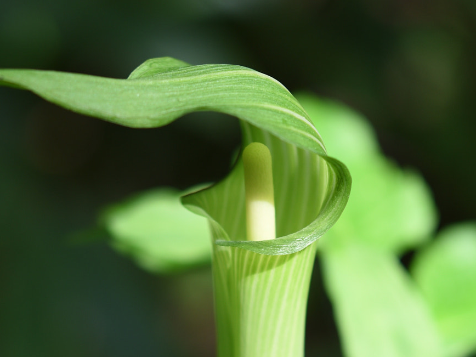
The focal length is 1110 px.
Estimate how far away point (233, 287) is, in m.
0.189
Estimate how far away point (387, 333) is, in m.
0.240
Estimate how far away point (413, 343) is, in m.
0.240
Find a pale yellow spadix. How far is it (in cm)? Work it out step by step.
Location: (259, 192)
Edges: (256, 142), (261, 238)
Size in pixels = sqrt((261 - 256)^2 + (238 - 142)^2) = 96 px
True size ≈ 1.6 cm
Depth = focal length * true size / size in pixels = 1110 * 1.6 / 96 = 18.5 cm
